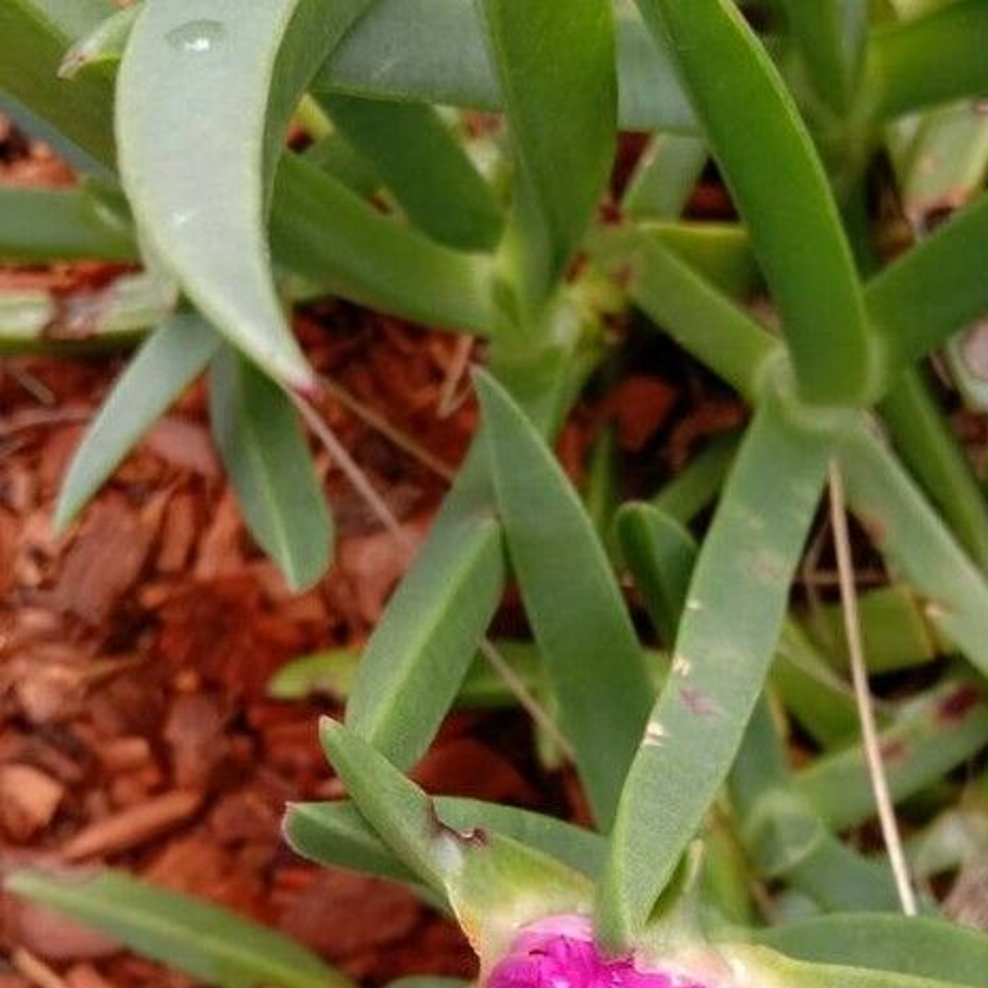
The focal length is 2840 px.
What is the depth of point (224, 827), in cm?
41.4
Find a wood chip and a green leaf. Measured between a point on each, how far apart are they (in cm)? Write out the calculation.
Wood chip: at (132, 825), depth ≈ 41.3 cm
Green leaf: at (714, 655), depth ≈ 30.1 cm
Gap in the image plane ≈ 8.6 cm
Depth gap = 41.3 - 30.1 = 11.2 cm
Total distance = sqrt(gap in the image plane^2 + depth gap^2) = sqrt(8.6^2 + 11.2^2) = 14.1 cm
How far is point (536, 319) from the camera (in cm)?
35.6
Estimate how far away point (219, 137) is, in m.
0.238
